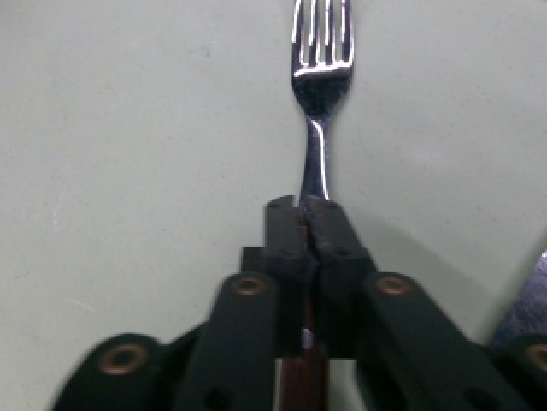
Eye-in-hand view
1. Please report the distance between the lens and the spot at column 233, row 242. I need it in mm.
Looks like 139 mm.
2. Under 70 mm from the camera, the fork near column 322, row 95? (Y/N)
N
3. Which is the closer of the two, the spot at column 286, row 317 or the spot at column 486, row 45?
The spot at column 286, row 317.
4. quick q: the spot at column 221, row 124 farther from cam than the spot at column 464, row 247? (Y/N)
Y
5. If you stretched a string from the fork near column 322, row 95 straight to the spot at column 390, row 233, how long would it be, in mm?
Estimated: 59 mm.
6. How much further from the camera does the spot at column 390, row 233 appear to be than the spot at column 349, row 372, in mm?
The spot at column 390, row 233 is 30 mm farther back.
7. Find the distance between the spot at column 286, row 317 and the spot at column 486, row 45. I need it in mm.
Just about 123 mm.
